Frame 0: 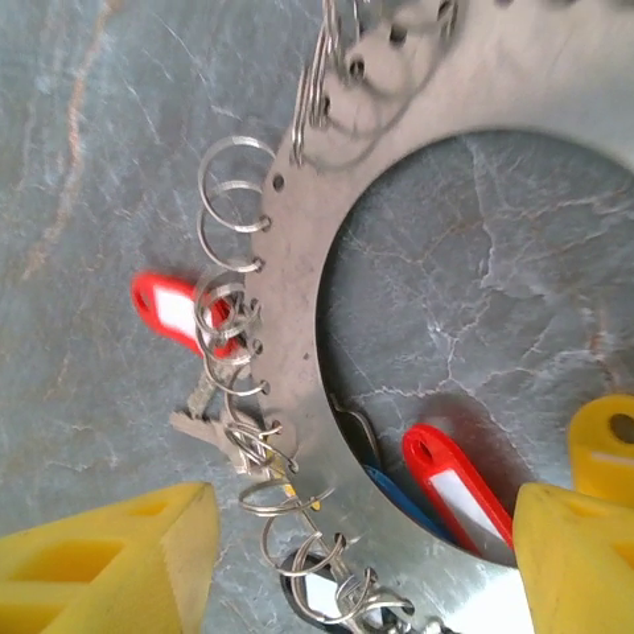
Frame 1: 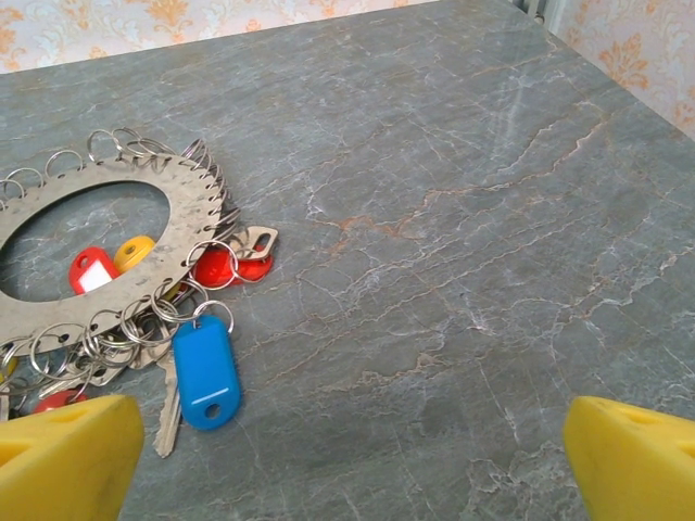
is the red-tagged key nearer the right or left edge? left
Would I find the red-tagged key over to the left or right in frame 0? right
